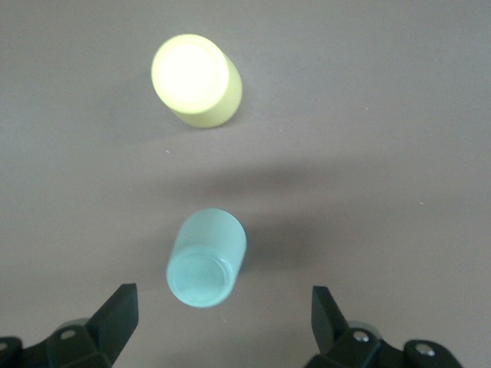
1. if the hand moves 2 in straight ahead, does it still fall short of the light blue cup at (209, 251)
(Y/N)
Y
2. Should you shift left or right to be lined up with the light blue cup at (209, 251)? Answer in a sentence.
With respect to the fingers, the light blue cup at (209, 251) is located on the left.
